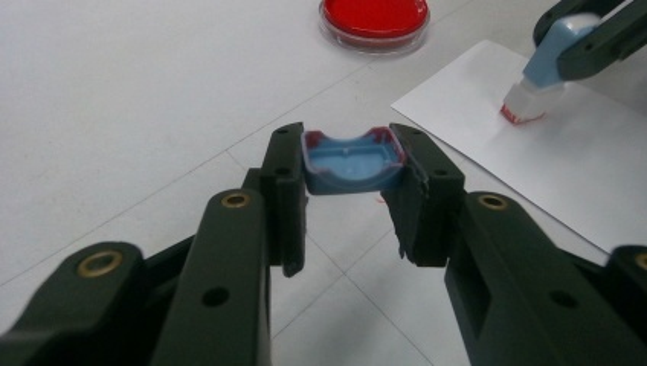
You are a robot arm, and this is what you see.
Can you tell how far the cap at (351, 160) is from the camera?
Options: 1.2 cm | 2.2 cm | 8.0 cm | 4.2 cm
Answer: 8.0 cm
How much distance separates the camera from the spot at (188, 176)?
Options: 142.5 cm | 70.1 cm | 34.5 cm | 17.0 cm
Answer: 17.0 cm
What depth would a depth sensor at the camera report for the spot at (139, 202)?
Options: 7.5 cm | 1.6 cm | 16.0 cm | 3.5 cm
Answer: 16.0 cm
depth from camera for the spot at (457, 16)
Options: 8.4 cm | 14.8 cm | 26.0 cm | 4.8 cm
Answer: 26.0 cm
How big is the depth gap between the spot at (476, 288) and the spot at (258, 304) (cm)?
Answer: 2.2 cm
